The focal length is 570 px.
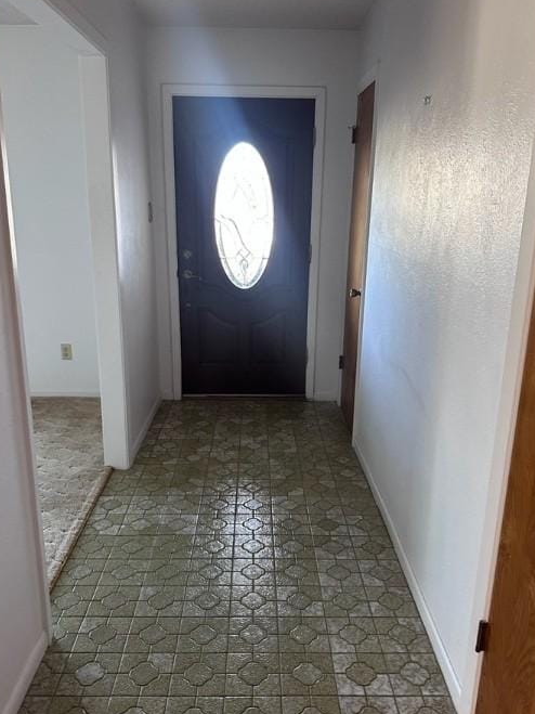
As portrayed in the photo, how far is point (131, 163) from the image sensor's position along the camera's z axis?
3.15 meters

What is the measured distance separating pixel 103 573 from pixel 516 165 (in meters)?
2.02

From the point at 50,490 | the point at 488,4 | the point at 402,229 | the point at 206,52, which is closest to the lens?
the point at 488,4

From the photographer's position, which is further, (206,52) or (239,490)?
(206,52)

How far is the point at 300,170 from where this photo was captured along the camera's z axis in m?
3.70

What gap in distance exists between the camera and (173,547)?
2.43 meters

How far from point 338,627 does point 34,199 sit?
323 cm

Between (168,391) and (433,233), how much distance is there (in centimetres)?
255

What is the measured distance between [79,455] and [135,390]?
1.58ft

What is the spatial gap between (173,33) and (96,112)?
121cm

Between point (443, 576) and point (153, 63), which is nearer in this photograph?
point (443, 576)

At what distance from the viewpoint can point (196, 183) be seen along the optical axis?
3.71m

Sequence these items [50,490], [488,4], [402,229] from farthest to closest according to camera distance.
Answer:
1. [50,490]
2. [402,229]
3. [488,4]

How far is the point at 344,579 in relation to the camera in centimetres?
225

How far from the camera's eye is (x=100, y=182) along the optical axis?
2.72 metres

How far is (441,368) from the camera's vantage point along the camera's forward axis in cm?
189

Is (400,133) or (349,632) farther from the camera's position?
(400,133)

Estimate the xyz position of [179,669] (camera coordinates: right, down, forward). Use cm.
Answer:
(-28, 99, 181)

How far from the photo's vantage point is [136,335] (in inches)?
132

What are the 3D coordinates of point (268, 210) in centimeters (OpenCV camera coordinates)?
(0, -97, 378)

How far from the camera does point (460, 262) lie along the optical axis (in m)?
1.72

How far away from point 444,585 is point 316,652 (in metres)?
0.47

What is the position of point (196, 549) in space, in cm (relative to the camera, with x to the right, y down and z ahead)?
(-30, 81, 241)
